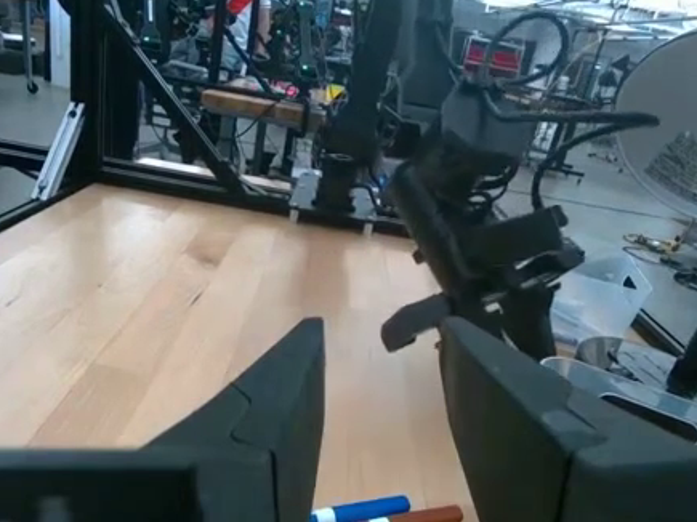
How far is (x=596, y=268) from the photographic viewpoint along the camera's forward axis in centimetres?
59.5

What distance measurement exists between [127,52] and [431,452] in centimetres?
61.7

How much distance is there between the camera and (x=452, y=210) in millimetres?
408

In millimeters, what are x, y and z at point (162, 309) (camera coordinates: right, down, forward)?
(-164, 43, 447)

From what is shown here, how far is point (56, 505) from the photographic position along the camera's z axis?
3.4 centimetres

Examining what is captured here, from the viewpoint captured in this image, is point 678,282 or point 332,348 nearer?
point 332,348

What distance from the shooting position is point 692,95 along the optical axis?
335 mm

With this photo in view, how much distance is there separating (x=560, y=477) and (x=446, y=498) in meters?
0.293

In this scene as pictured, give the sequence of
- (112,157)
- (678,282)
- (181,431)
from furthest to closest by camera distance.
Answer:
(678,282) > (112,157) > (181,431)

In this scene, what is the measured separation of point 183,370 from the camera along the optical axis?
14.90 inches

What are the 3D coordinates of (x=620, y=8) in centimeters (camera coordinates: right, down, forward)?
(170.0, -157.9, 332.0)

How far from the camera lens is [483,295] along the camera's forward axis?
388mm

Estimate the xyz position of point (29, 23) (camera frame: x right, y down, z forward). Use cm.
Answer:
(-228.7, -170.8, 357.2)

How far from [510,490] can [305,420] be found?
31 mm

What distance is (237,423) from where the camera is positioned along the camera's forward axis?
64mm

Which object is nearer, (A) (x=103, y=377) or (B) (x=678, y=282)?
(A) (x=103, y=377)

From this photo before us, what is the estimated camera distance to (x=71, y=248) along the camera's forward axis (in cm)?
51.1

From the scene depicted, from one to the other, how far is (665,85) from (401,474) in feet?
0.980

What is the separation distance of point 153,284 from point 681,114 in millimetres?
440

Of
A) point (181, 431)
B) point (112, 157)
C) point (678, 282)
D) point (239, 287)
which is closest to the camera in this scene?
point (181, 431)

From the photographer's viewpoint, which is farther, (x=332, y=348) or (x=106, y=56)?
(x=106, y=56)

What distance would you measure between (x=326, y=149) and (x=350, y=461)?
46.3cm

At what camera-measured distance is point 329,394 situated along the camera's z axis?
39.3 centimetres
